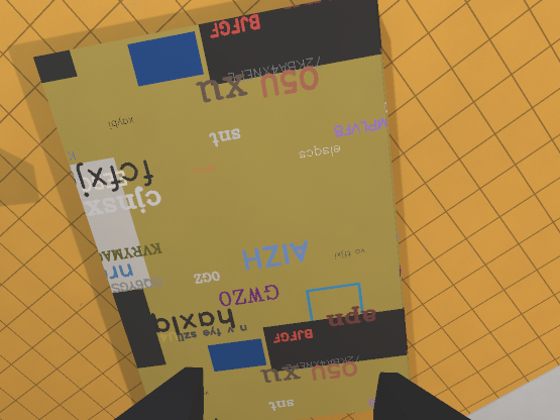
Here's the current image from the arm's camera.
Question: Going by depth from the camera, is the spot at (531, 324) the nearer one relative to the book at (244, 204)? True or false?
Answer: False

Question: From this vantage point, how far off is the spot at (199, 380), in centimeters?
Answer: Around 10.5 centimeters

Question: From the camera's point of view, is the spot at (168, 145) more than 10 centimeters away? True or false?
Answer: True

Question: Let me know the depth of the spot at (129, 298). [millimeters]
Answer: Around 211 millimeters

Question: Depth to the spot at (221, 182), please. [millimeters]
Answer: Around 191 millimeters

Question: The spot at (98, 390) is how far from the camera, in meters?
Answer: Around 0.246 meters

